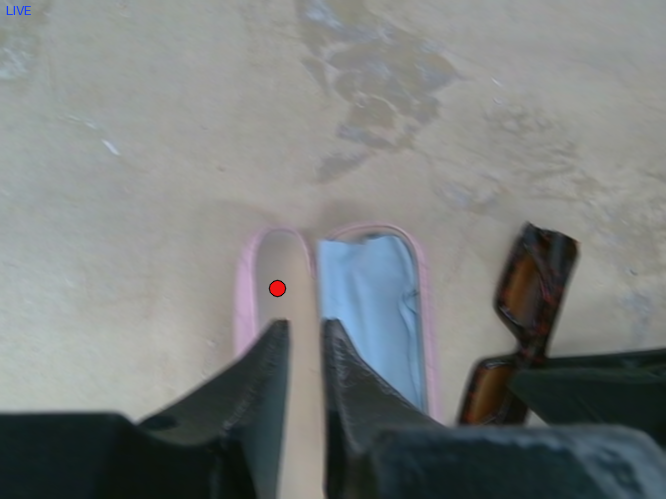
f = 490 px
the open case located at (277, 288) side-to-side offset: left by 0.8 inches
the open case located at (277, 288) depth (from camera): 10.2 inches
